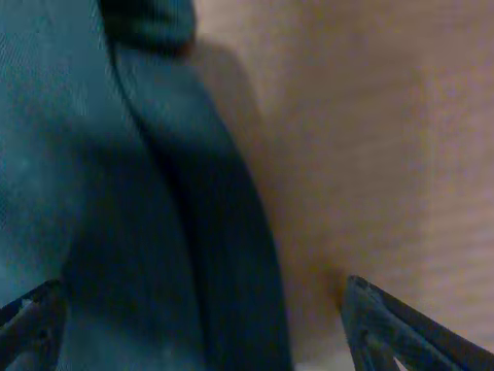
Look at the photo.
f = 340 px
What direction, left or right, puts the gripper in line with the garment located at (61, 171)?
Left
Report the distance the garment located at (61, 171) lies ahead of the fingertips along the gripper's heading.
About 0.011 metres
